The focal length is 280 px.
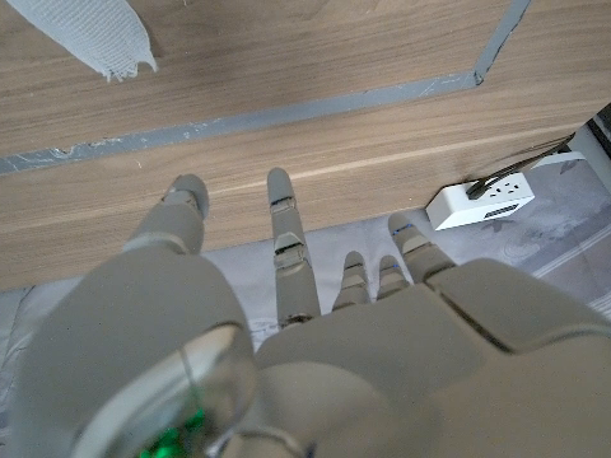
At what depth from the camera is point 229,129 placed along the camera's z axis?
264 mm

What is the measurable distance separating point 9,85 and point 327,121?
0.240 m

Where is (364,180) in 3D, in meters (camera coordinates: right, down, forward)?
(0.081, -0.062, 0.393)

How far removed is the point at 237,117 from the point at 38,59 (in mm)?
132

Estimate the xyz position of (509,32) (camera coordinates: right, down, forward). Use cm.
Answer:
(16.7, -14.8, 23.9)

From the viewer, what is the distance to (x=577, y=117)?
37.0cm

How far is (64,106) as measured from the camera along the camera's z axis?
21.0cm

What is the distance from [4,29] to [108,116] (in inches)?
2.70

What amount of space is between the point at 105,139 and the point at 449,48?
300 millimetres

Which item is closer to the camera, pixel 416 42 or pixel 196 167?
pixel 416 42

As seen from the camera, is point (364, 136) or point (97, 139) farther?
point (364, 136)

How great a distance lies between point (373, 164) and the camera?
36.6cm

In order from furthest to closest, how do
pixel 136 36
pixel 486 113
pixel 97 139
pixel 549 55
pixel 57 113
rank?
pixel 486 113, pixel 549 55, pixel 97 139, pixel 57 113, pixel 136 36

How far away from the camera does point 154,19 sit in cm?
17.5

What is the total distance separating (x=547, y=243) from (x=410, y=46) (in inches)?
17.83

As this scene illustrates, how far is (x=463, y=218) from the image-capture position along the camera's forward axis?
0.478 metres

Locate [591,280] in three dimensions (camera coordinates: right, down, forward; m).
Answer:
(0.465, 0.078, 0.467)

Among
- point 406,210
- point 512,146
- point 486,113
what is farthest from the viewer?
point 406,210

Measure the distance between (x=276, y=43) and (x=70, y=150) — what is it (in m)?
0.199

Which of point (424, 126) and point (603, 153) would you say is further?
point (603, 153)

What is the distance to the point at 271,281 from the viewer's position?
47.1 centimetres

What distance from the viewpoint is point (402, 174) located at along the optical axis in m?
0.405

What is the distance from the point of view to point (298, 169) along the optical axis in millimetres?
342
